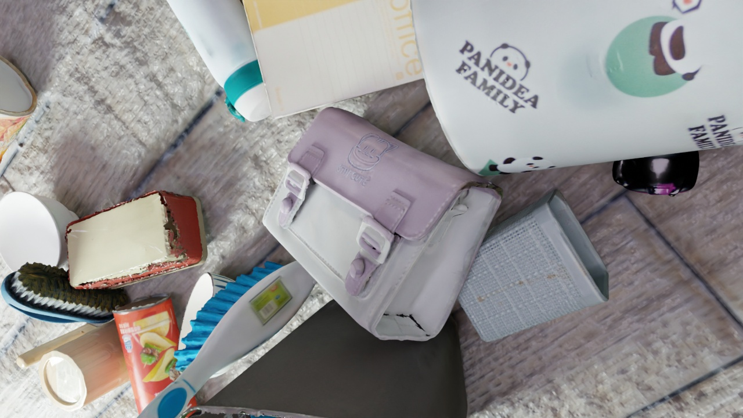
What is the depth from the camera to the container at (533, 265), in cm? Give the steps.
Edges: (467, 314), (589, 239)
Physical span across the view ~ 12.7 cm
Span in pixels = sqrt((589 - 467)**2 + (314 - 239)**2) = 143 px
Focal length ~ 530 px
Distance from the camera = focal length * physical span / span in pixels = 530 * 12.7 / 143 = 47.1 cm
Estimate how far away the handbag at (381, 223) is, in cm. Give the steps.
Edges: (280, 182), (467, 276)
Physical span across the view ~ 18.6 cm
Span in pixels = sqrt((467 - 280)**2 + (276 - 182)**2) = 209 px
Distance from the camera = focal length * physical span / span in pixels = 530 * 18.6 / 209 = 47.2 cm
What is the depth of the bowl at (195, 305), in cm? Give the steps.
Edges: (215, 274), (210, 378)
Physical span across the view ~ 11.8 cm
Span in pixels = sqrt((215 - 210)**2 + (378 - 274)**2) = 104 px
Distance from the camera = focal length * physical span / span in pixels = 530 * 11.8 / 104 = 60.1 cm
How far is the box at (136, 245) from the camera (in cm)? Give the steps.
Edges: (67, 258), (203, 220)
Physical span across the view ~ 16.5 cm
Span in pixels = sqrt((203 - 67)**2 + (258 - 220)**2) = 141 px
Distance from the camera = focal length * physical span / span in pixels = 530 * 16.5 / 141 = 62.0 cm
